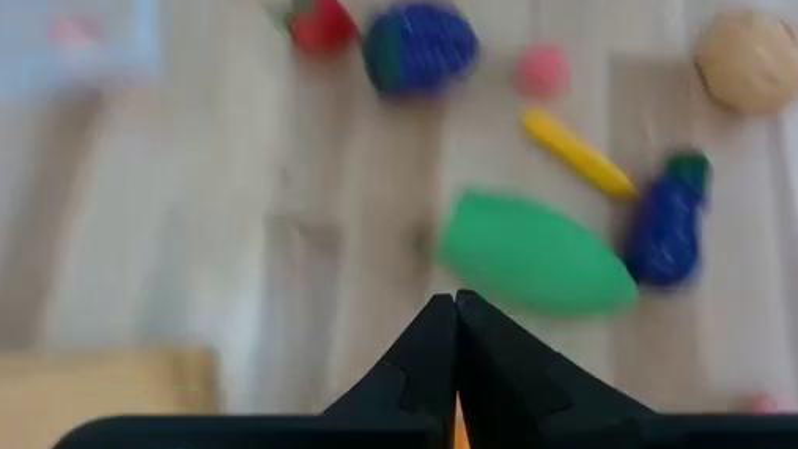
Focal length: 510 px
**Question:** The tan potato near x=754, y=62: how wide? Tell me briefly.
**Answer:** The tan potato near x=754, y=62 has a width of 6 cm.

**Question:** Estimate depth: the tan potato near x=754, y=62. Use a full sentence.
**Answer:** The camera depth at the tan potato near x=754, y=62 is 25 cm.

